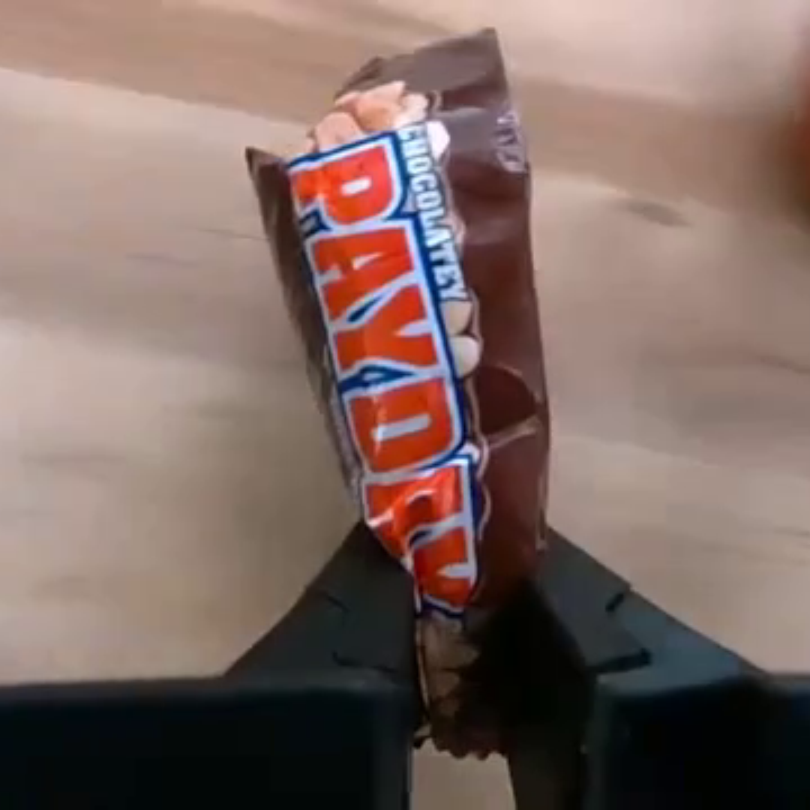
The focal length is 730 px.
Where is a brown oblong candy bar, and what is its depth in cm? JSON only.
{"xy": [394, 194], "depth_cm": 7.6}
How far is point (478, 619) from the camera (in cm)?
8.0
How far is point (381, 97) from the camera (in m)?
0.08
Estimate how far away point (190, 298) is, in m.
0.13
